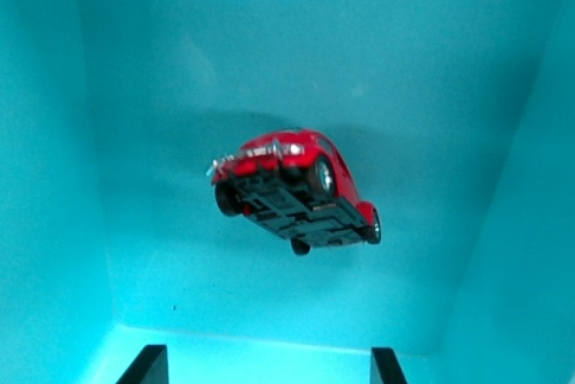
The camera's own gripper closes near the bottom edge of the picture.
Work out how much the end effector should move sideways and vertically to point at the toy.
0.5 centimeters to the right and 6.5 centimeters up
Looking down the gripper's axis, how far ahead of the tips is the toy?
About 2.7 centimeters
